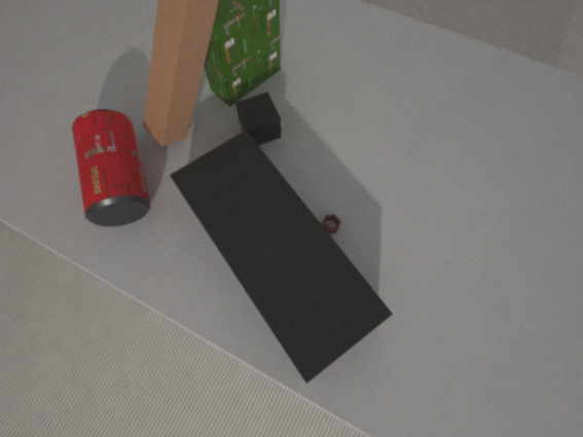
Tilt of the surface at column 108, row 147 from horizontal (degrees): 21°
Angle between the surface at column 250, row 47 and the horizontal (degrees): 90°
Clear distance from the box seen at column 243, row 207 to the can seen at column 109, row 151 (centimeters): 3.2 centimeters
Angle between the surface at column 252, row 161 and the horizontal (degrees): 0°
